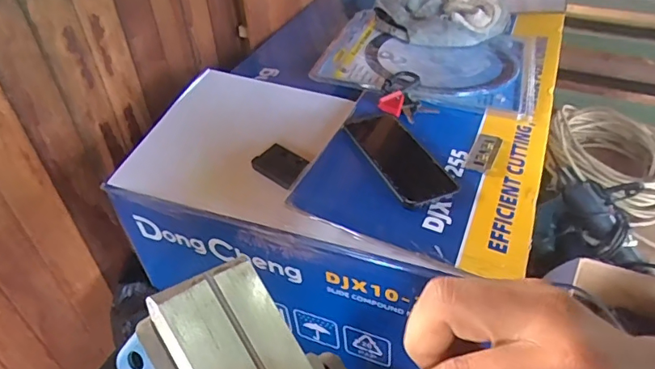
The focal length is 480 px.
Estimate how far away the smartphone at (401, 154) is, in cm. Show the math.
Opposite edges: (358, 119), (436, 201)
Actual size parallel to the image plane ≈ 14.1 cm
Apparent size = √((436 - 358)² + (201 - 119)²) = 113 px
Distance from the camera = focal length · actual size / apparent size = 480 · 14.1 / 113 = 59.9 cm
